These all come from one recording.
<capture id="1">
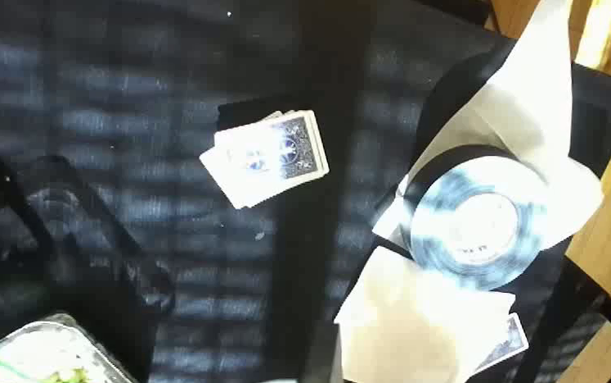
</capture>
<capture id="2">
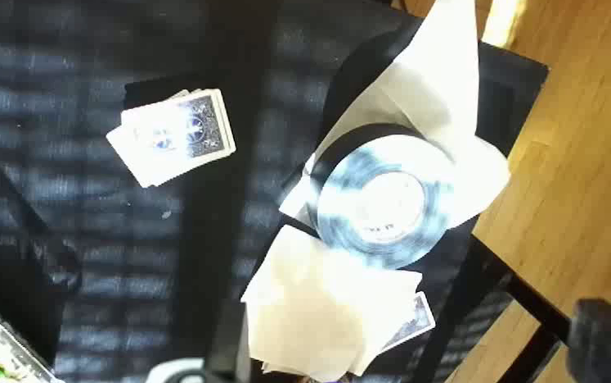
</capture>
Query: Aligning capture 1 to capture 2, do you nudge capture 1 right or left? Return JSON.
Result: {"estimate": "left"}
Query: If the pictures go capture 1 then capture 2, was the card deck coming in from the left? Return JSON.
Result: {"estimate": "no"}
